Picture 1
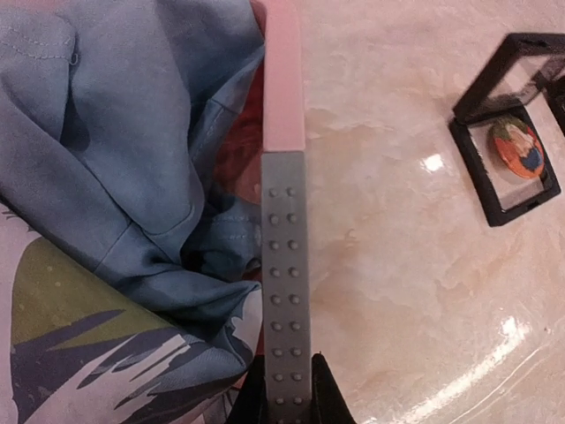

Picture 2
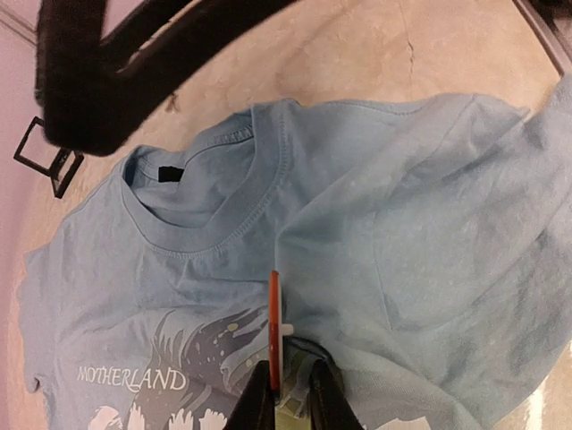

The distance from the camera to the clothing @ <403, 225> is 15.0 centimeters.
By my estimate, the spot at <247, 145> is 20.7 centimeters from the camera.
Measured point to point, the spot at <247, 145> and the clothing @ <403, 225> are 11.4 centimeters apart.
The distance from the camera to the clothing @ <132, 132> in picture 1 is 8.6 centimeters.
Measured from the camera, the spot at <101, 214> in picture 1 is 9.1 centimeters away.
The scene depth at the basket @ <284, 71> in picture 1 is 7.9 centimeters.
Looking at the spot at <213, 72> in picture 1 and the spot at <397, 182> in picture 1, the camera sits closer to the spot at <213, 72> in picture 1.
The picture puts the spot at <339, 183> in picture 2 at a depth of 16.2 centimeters.
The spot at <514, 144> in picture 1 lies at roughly 15.2 centimeters from the camera.
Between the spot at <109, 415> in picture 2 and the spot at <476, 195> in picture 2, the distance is 31.0 centimeters.
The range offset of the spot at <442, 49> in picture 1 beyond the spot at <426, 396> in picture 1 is 4.1 centimeters.
